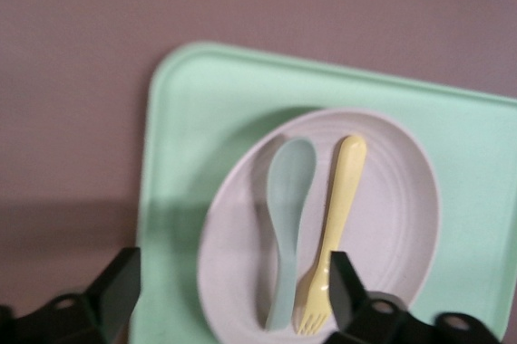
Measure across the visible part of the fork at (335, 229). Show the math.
Physical size ≈ 15.5 cm
Opposite edges: (311, 333), (357, 135)
Size in the image = √((357 - 311)² + (333 - 135)²) = 203 px
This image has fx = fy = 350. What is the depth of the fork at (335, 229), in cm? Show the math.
Depth = focal length × physical size / size in the image = 350 × 15.5 / 203 = 26.7 cm
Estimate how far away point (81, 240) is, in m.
0.21
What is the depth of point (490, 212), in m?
0.34
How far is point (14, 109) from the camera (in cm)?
19.2
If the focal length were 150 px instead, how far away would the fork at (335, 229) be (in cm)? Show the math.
Depth = focal length × physical size / size in the image = 150 × 15.5 / 203 = 11.5 cm
